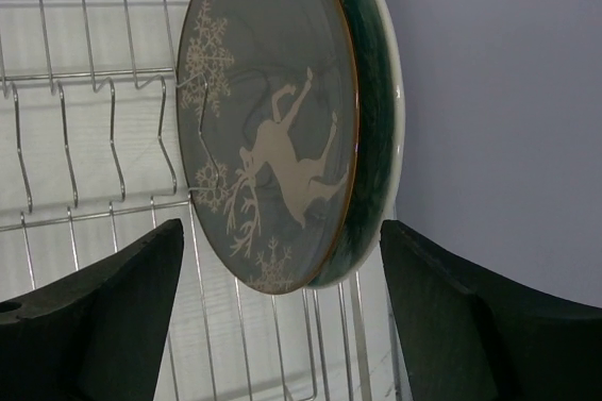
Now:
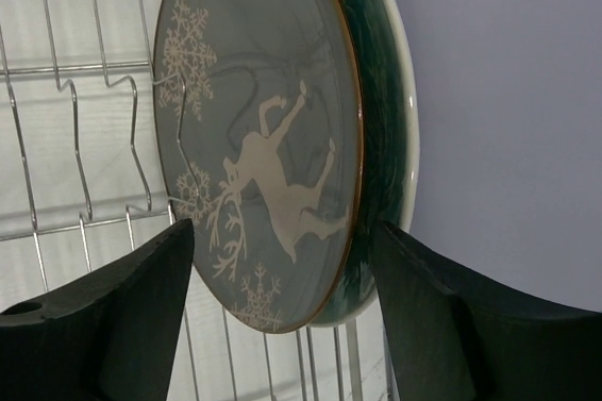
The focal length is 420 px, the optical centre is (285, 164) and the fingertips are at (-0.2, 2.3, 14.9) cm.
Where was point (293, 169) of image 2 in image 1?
[302, 147]
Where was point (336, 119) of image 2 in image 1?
[337, 95]
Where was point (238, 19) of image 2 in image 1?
[254, 22]
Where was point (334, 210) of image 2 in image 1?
[336, 172]
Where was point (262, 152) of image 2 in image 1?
[274, 136]
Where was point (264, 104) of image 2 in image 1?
[276, 94]
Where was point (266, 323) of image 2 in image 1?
[279, 286]
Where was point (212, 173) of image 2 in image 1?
[229, 164]
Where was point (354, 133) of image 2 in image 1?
[352, 102]
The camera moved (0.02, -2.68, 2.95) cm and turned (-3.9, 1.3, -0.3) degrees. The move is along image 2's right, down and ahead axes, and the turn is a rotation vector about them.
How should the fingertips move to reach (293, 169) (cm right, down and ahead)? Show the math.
Match in image 1: (302, 147)
Lens distortion: small
With the camera's turn undone = (302, 147) rotated by (3.9, -1.3, 0.3) degrees = (293, 118)
Parallax in y = 118 - 169 = -51 px
Pixels from centre = 118 - 164 = -46 px
Depth = (focal length * move down - pixels from centre * move ahead) / parallax = (420 * (-2.68) - (-46) * 2.95) / (-51) = (-1125.6 - (-135.7)) / (-51) = -989.9 / (-51) = 19.4 cm
Right of the camera = (x - centre x) * depth / focal length = (293 - 285) * 19.4 / 420 = 0.4 cm
Down from the camera = (y - centre y) * depth / focal length = (169 - 164) * 19.4 / 420 = 0.2 cm
Offset = (right, down, depth) - fingertips = (0.4, 0.2, 19.4) - (-0.2, 2.3, 14.9) = (0.6, -2.1, 4.5) cm
Between the fingers? no
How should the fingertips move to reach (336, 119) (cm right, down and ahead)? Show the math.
Match in image 1: (337, 95)
Lens distortion: small
With the camera's turn undone = (337, 95) rotated by (3.9, -1.3, 0.3) degrees = (328, 66)
Parallax in y = 66 - 119 = -53 px
Pixels from centre = 66 - 164 = -98 px
Depth = (focal length * move down - pixels from centre * move ahead) / parallax = (420 * (-2.68) - (-98) * 2.95) / (-53) = (-1125.6 - (-289.1)) / (-53) = -836.5 / (-53) = 15.8 cm
Right of the camera = (x - centre x) * depth / focal length = (336 - 285) * 15.8 / 420 = 1.9 cm
Down from the camera = (y - centre y) * depth / focal length = (119 - 164) * 15.8 / 420 = -1.7 cm
Offset = (right, down, depth) - fingertips = (1.9, -1.7, 15.8) - (-0.2, 2.3, 14.9) = (2.1, -4.0, 0.9) cm
Between the fingers? no
